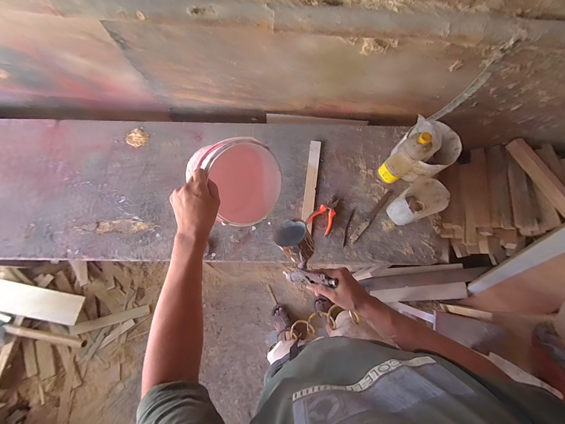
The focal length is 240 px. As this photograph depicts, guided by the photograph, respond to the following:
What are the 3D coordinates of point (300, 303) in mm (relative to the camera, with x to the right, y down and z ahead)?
(118, 584, 1516)

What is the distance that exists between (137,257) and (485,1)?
3.942ft

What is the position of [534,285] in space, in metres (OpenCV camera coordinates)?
(1.306, 0.380, 1.233)

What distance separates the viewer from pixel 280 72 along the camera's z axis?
820 millimetres

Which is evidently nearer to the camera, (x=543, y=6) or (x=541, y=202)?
(x=543, y=6)

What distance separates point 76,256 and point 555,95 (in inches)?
69.97

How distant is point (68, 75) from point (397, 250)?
138.4 centimetres

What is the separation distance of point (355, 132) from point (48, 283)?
197.1 centimetres

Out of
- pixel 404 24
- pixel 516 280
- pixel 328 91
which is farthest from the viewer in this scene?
pixel 516 280

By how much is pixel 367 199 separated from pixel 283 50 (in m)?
0.571

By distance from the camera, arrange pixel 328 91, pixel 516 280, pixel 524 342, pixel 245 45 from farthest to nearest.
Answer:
pixel 516 280, pixel 524 342, pixel 328 91, pixel 245 45

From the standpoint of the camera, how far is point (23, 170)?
2.977ft

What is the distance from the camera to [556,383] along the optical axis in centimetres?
96.8

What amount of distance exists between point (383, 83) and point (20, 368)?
237.1 cm

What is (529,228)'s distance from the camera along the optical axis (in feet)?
3.704

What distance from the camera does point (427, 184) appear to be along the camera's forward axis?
30.84 inches

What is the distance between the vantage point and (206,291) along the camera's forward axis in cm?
152.9

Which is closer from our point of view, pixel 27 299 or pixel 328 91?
pixel 328 91

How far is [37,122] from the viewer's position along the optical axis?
950mm

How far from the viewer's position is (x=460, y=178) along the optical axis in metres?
1.213

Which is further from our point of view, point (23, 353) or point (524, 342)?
point (23, 353)

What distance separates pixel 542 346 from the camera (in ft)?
3.379

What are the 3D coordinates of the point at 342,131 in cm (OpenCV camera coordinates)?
(24.6, -32.6, 96.9)
